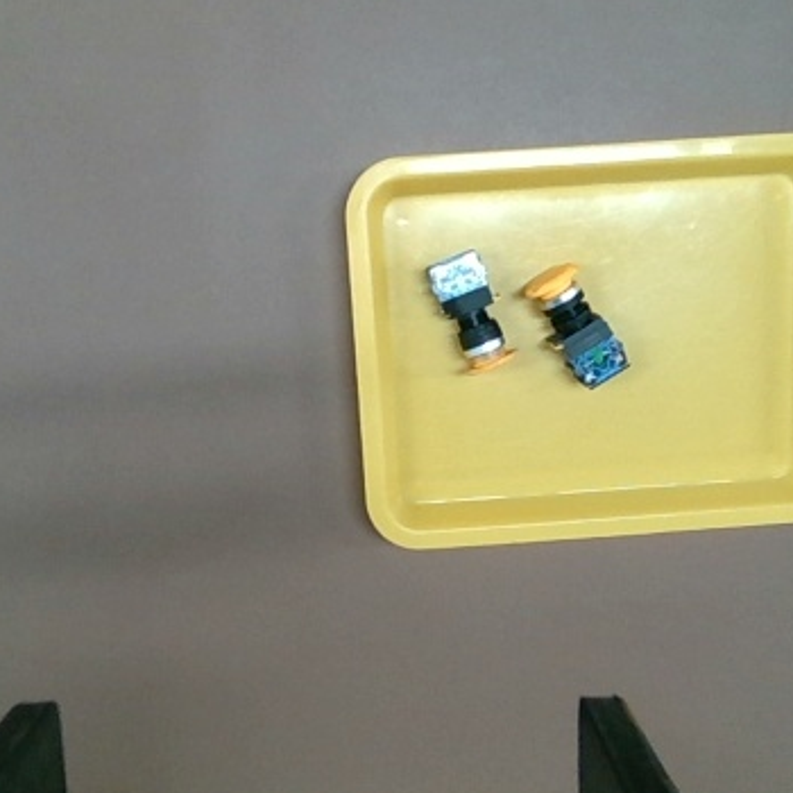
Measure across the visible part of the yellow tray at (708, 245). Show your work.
Physical size ~ 26.4 cm
Edges: (595, 147), (620, 534)
Apparent size = sqrt((620 - 595)**2 + (534 - 147)**2) = 388 px
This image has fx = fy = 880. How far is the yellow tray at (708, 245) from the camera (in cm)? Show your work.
Depth = focal length * physical size / apparent size = 880 * 26.4 / 388 = 59.9 cm
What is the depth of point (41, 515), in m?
0.63
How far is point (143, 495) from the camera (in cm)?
62.5
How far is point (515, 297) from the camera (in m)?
0.61
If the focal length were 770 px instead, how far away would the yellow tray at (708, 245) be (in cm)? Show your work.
Depth = focal length * physical size / apparent size = 770 * 26.4 / 388 = 52.4 cm
